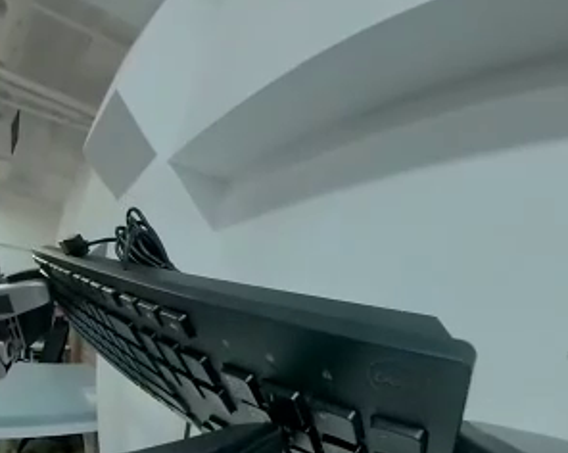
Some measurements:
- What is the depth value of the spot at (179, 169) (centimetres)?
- That's 79.2cm.
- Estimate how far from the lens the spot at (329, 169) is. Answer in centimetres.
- Somewhere near 56.4cm.
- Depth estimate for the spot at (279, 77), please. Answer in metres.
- 0.486m or so.
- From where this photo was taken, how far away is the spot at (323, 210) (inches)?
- I'd estimate 21.4in.
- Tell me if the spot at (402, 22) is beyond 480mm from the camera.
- No
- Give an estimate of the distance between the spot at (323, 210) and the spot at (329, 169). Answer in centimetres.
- Somewhere around 8.3cm.
